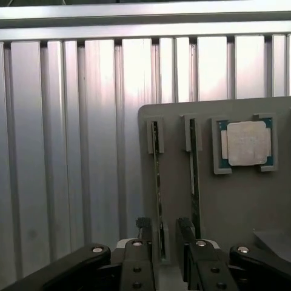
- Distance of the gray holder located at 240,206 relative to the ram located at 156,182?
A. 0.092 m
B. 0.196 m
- A.
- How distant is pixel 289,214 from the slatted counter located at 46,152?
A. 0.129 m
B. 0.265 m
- B.
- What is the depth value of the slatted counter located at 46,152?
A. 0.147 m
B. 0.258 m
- B.
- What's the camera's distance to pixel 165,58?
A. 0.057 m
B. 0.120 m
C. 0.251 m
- C.
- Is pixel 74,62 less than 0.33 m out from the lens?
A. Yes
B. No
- A.
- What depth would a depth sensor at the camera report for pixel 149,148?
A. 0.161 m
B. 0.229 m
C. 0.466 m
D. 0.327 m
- B.
